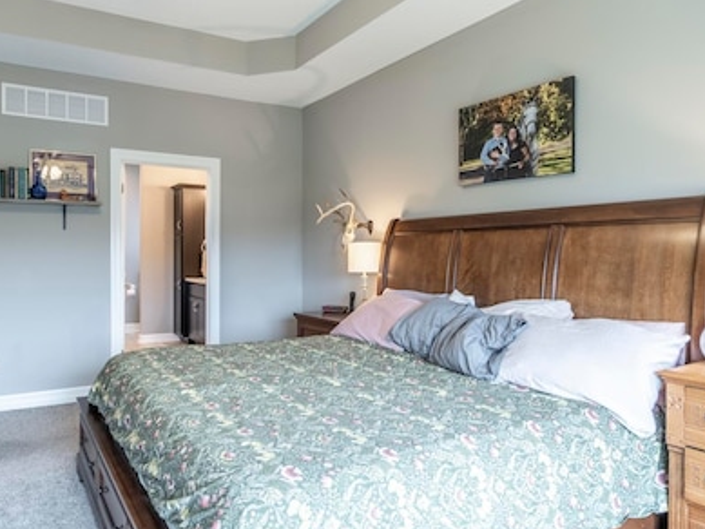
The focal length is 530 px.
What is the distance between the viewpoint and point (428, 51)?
381 cm

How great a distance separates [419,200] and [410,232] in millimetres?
254

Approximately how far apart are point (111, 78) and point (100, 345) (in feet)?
7.33

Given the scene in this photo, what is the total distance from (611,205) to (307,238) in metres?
3.00

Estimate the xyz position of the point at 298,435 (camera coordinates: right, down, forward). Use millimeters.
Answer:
(-171, 510, 1589)

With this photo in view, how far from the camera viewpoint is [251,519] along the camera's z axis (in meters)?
1.21

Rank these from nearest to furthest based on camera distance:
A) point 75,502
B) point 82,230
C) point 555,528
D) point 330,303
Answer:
point 555,528 → point 75,502 → point 82,230 → point 330,303

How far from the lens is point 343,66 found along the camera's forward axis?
4127 mm

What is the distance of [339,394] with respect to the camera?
6.91 ft

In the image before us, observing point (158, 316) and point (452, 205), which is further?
point (158, 316)

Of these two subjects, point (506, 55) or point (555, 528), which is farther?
point (506, 55)

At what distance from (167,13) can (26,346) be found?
9.08 feet

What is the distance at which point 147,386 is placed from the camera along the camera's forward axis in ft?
6.87

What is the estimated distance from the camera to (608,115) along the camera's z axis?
2.87 m

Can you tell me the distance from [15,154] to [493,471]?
3.99 m

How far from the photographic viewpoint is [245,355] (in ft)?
9.03

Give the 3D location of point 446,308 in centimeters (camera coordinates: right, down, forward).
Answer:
(48, 24, 294)

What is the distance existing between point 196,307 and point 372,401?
489cm

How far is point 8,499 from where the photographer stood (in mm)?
2482

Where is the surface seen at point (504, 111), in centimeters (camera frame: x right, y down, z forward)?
(88, -91, 331)

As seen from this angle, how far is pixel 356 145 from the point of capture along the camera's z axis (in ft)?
15.0

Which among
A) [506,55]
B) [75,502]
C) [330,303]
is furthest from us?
[330,303]

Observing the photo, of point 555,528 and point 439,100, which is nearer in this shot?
point 555,528
